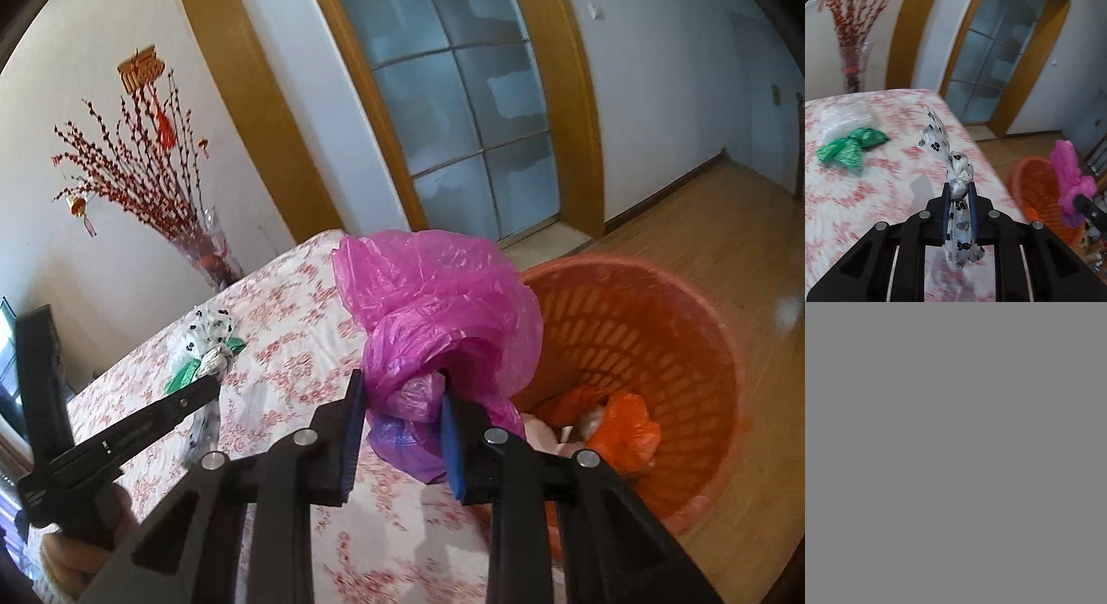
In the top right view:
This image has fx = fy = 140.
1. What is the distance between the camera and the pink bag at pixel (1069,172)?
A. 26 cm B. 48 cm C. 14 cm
C. 14 cm
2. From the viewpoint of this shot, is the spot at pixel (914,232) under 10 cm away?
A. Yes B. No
A. Yes
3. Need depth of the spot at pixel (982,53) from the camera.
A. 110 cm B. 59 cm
A. 110 cm
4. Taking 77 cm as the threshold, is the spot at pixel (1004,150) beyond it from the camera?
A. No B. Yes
B. Yes
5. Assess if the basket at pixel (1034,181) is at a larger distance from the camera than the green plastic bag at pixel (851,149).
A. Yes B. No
A. Yes
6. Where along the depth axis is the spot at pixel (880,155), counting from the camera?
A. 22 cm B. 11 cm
A. 22 cm
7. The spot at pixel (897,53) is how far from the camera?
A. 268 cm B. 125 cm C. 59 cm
C. 59 cm
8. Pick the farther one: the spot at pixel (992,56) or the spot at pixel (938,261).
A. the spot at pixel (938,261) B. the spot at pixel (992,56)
B. the spot at pixel (992,56)
